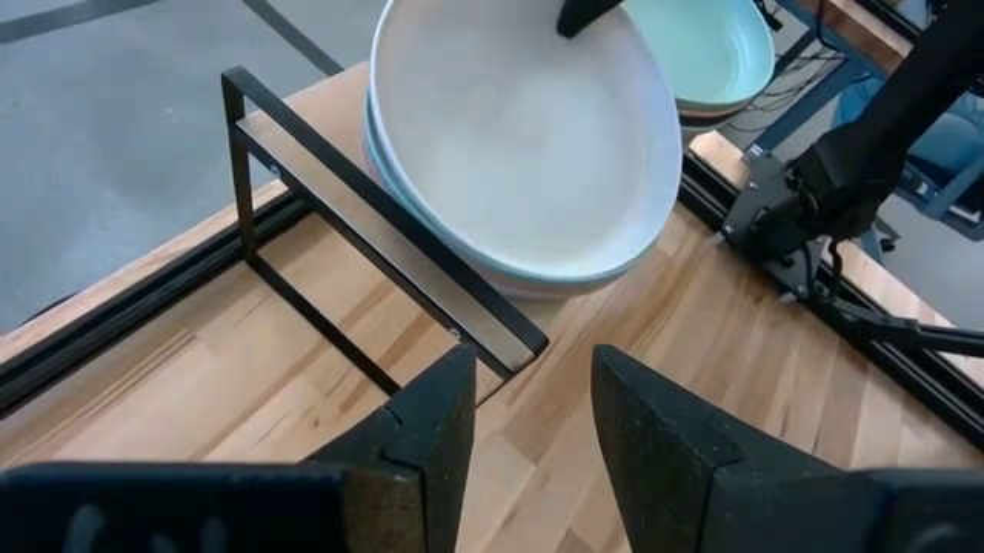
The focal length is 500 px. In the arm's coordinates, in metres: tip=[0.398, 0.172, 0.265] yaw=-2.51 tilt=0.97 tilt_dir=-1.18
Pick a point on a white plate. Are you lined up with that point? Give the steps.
White plate: at (525, 115)
Where the gripper would land if it went straight down: (374, 527)
Error right in the picture: about 0.038 m
Error up in the picture: about 0.205 m
Picture right, in the arm's axes = (cos(yaw), sin(yaw)) = (cos(-2.51), sin(-2.51)) = (-0.807, -0.590)
Picture up, in the arm's axes = (-sin(yaw), cos(yaw)) = (0.590, -0.807)
Move = error right * picture right + error up * picture up = 0.038 * (-0.807, -0.590) + 0.205 * (0.590, -0.807) = (0.090, -0.188) m
Target = tip + move = (0.398, 0.172) + (0.090, -0.188) = (0.488, -0.016) m
Distance to move = sqrt(0.090^2 + (-0.188)^2) = 0.208 m
Lined up (within 0.02 m)? 0.208 >= 0.02, so no
